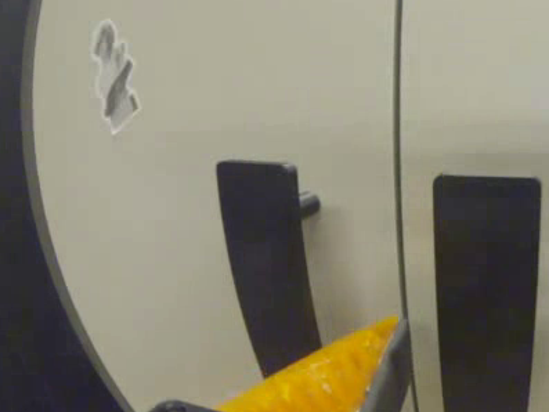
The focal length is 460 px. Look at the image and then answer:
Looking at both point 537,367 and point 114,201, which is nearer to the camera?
point 537,367

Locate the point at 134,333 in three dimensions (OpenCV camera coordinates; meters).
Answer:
(-0.101, 0.092, 0.275)

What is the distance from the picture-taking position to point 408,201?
0.158 meters

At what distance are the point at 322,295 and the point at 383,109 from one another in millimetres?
92

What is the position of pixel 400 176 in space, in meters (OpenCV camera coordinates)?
(0.046, -0.012, 0.157)

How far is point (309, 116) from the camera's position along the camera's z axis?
0.556ft

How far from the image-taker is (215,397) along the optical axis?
0.855 ft

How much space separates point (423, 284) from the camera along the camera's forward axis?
165 mm

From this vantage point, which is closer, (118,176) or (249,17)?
(249,17)

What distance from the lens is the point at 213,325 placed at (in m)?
0.231

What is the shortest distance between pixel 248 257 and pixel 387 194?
59mm

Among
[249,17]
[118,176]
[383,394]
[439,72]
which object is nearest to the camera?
[383,394]

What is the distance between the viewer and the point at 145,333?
26.8cm

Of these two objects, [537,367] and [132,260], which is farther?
[132,260]

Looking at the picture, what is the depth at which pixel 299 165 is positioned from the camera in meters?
0.177

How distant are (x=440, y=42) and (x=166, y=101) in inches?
5.06

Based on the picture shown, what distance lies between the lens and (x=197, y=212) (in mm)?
210

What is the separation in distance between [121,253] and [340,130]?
161 mm

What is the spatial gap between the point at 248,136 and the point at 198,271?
83mm

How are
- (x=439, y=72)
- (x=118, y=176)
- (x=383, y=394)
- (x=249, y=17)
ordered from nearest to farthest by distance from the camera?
(x=383, y=394)
(x=439, y=72)
(x=249, y=17)
(x=118, y=176)

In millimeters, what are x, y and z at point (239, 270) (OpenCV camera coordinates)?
(-13, 25, 157)

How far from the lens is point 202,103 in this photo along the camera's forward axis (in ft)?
0.632

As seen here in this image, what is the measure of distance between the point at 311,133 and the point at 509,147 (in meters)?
0.075
